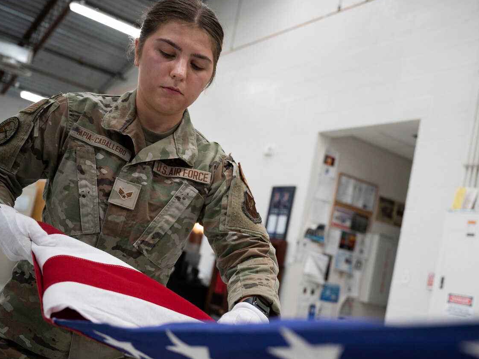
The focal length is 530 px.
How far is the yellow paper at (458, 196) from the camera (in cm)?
432.0
